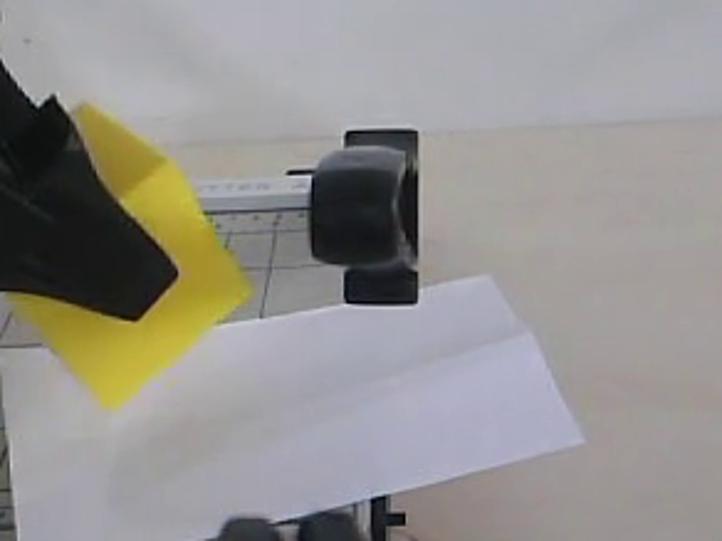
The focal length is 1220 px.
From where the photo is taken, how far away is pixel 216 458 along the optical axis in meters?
0.39

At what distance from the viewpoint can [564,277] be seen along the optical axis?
54.2cm

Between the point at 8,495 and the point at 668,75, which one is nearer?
the point at 8,495

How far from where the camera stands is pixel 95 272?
342 mm

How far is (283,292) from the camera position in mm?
477

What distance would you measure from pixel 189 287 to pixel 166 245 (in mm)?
17

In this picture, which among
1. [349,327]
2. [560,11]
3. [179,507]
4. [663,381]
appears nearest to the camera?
[179,507]

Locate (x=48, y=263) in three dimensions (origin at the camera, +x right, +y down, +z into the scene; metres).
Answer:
(-0.087, -0.002, 0.333)

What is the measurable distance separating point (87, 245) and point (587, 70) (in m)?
0.39

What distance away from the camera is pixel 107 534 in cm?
36.2

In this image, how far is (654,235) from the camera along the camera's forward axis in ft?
1.86

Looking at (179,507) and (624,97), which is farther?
(624,97)

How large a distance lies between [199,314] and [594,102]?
0.35 meters

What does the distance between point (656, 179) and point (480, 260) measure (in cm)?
11.5

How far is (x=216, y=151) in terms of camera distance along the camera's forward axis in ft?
2.25

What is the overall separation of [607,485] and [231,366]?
0.14 m

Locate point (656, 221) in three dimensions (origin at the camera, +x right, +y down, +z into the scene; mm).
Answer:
(138, -23, 579)

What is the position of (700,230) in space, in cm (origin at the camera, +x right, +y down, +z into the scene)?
(15.5, -1.8, 57.0)

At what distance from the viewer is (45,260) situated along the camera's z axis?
0.33 m

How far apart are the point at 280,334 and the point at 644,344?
0.15 metres

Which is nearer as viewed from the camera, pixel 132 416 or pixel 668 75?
pixel 132 416

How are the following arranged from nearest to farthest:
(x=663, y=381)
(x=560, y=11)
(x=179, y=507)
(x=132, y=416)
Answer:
(x=179, y=507) → (x=132, y=416) → (x=663, y=381) → (x=560, y=11)

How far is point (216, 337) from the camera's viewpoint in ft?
1.46
